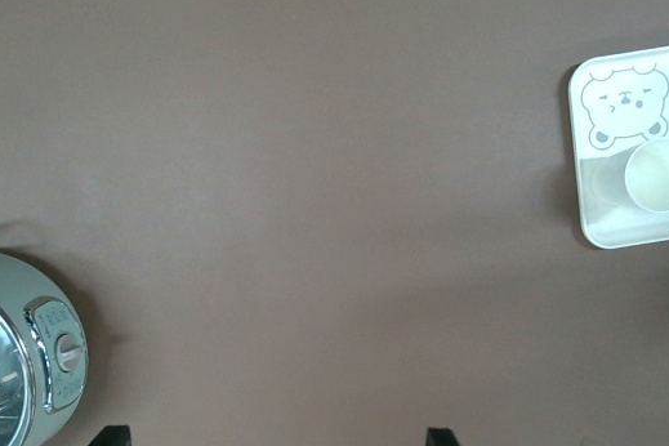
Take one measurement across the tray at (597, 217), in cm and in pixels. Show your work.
Real size ≈ 22.4 cm
Edge pixels: (641, 51), (659, 242)
Apparent size = √((659 - 641)² + (242 - 51)²) = 192 px
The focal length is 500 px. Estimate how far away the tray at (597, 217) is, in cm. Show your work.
Depth = focal length · real size / apparent size = 500 · 22.4 / 192 = 58.3 cm
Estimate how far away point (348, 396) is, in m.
0.62
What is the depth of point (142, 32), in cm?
57.6
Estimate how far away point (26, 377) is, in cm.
47.9
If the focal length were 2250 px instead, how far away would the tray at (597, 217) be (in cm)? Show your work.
Depth = focal length · real size / apparent size = 2250 · 22.4 / 192 = 262.5 cm
